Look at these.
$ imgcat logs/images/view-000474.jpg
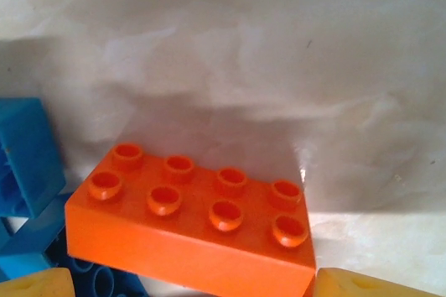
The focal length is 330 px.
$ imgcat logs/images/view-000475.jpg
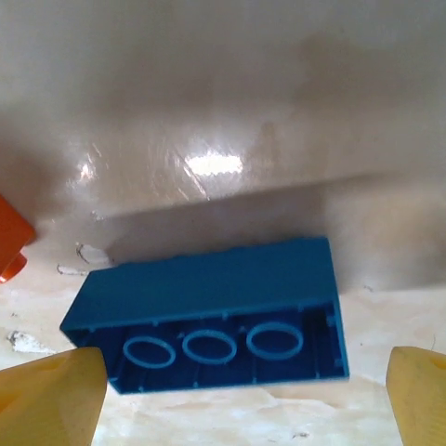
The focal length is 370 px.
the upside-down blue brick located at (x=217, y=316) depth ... 8.6cm
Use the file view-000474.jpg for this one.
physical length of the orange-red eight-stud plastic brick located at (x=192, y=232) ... 6.2cm
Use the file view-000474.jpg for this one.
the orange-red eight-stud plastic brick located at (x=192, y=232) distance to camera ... 8.0cm
